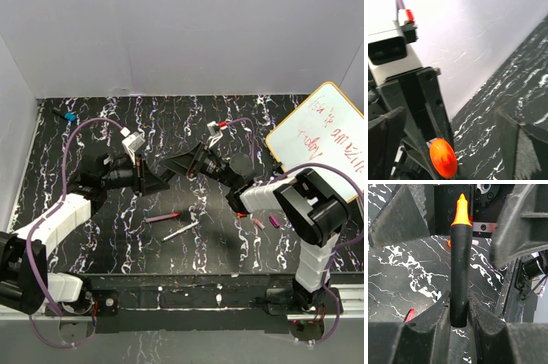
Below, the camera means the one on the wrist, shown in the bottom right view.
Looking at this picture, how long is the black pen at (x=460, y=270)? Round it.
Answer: Roughly 10 centimetres.
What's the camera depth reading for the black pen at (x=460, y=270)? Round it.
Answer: Roughly 11 centimetres.
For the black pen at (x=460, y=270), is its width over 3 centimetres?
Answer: No
